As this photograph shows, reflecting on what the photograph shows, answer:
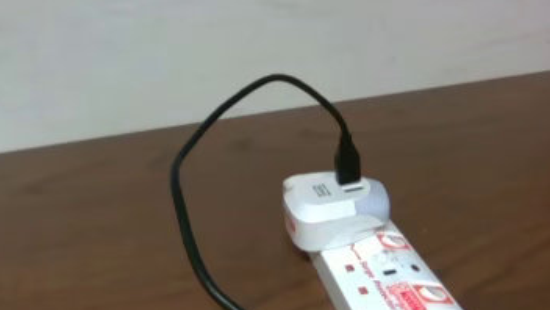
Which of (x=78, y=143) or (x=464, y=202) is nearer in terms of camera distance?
(x=464, y=202)

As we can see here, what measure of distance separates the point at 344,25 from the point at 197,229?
0.326m

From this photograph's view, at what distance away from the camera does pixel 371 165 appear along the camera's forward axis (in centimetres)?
50.3

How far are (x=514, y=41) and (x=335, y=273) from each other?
0.491 meters

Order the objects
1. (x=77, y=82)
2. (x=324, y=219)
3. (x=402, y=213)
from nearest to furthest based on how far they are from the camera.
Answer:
(x=324, y=219), (x=402, y=213), (x=77, y=82)

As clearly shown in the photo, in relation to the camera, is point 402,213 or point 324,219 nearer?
point 324,219

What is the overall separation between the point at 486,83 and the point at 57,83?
1.710 feet

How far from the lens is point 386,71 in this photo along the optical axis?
66.0 cm

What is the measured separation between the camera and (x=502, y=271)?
1.182ft

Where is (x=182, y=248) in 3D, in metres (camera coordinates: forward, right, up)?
(0.395, -0.074, -0.074)

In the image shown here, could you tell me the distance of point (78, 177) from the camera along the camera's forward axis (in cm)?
51.0

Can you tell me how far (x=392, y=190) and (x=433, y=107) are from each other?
0.651 ft

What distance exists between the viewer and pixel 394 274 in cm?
32.2

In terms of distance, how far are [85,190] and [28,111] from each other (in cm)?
14.8

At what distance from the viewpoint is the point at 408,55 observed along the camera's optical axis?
0.658 m

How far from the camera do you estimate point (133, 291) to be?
0.350 meters

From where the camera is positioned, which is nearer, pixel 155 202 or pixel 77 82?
pixel 155 202

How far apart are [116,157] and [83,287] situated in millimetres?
217

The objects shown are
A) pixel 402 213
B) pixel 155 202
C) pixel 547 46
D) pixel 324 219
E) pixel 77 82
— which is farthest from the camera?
pixel 547 46

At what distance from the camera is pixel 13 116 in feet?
1.834

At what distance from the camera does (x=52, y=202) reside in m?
0.467

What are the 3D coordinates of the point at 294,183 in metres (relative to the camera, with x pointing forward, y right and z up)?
(0.369, 0.013, -0.021)

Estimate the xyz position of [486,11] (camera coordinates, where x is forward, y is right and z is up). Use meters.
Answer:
(0.659, 0.251, 0.170)
